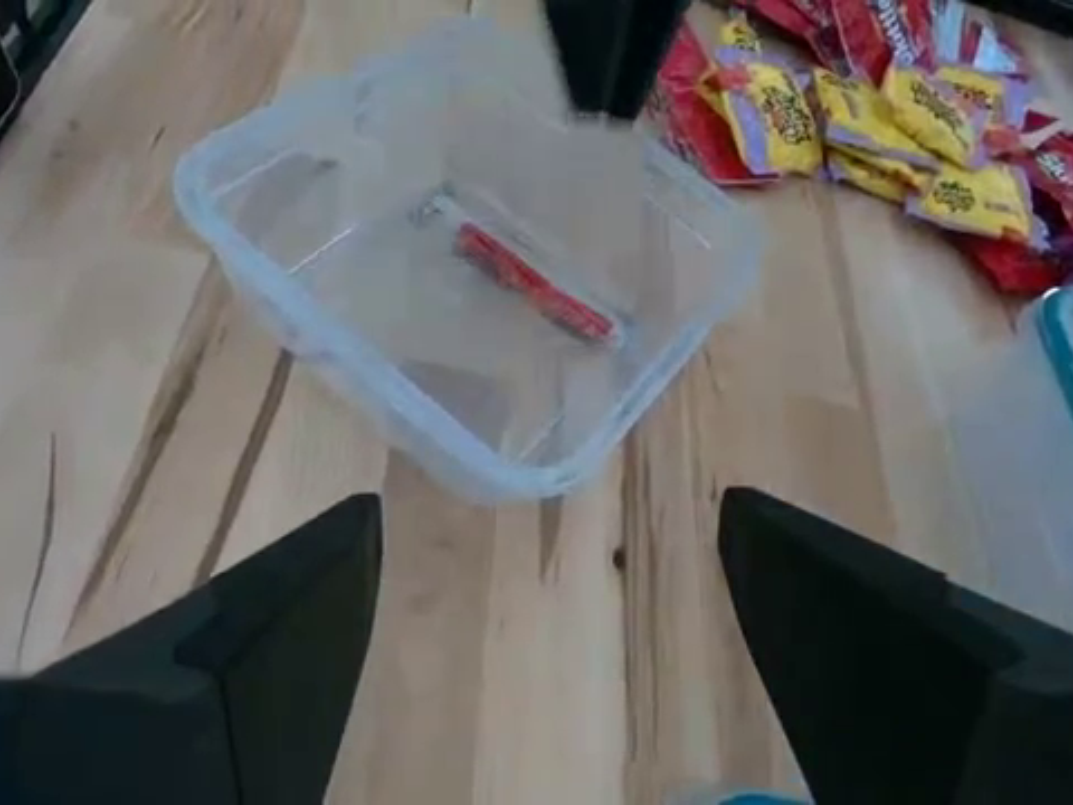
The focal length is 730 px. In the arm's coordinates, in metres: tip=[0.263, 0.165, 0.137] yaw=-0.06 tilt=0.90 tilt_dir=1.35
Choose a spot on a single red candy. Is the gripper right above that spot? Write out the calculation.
Single red candy: at (533, 282)
Spot straight below the gripper: (434, 689)
Offset right in the image ~ 0.037 m
Offset up in the image ~ 0.178 m
Image right, in the arm's axes = (cos(yaw), sin(yaw)) = (cos(-0.06), sin(-0.06)) = (0.998, -0.060)
Image up, in the arm's axes = (-sin(yaw), cos(yaw)) = (0.060, 0.998)
Move = offset right * image right + offset up * image up = 0.037 * (0.998, -0.060) + 0.178 * (0.060, 0.998) = (0.048, 0.175) m
Goal = tip + move = (0.263, 0.165) + (0.048, 0.175) = (0.311, 0.340) m
Length of the move = sqrt(0.048**2 + 0.175**2) = 0.181 m
Lined up (within 0.02 m)? 0.181 >= 0.02, so no
